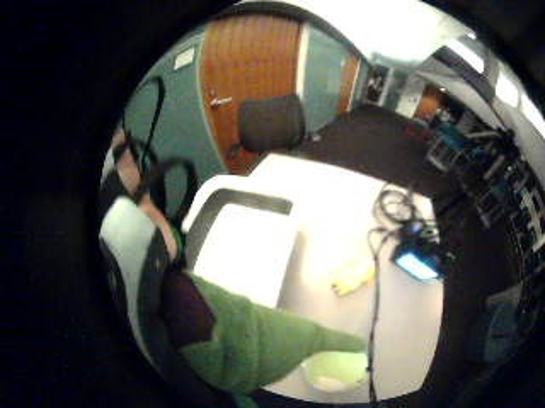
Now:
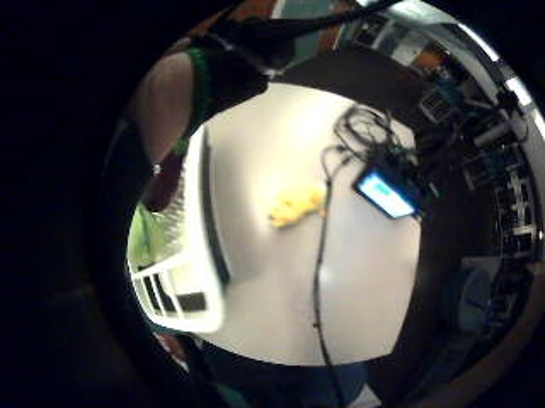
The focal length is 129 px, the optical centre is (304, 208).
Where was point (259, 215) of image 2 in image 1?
[323, 287]
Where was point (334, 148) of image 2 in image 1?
[376, 230]
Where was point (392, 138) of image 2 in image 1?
[415, 213]
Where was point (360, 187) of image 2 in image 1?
[397, 261]
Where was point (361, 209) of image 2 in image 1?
[399, 277]
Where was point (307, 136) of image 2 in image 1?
[355, 219]
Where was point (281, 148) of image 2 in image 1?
[336, 230]
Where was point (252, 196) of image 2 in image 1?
[317, 271]
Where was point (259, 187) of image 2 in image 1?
[322, 264]
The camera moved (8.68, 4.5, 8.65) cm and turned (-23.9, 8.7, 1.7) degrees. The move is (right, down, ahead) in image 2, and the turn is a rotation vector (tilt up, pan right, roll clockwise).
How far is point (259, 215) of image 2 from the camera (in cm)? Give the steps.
Same point in image 1: (323, 287)
Lens distortion: too large to triangulate
Estimated depth ≈ 23.6 cm
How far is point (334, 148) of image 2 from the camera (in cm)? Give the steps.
Same point in image 1: (376, 230)
Lens distortion: too large to triangulate
Estimated depth ≈ 28.6 cm
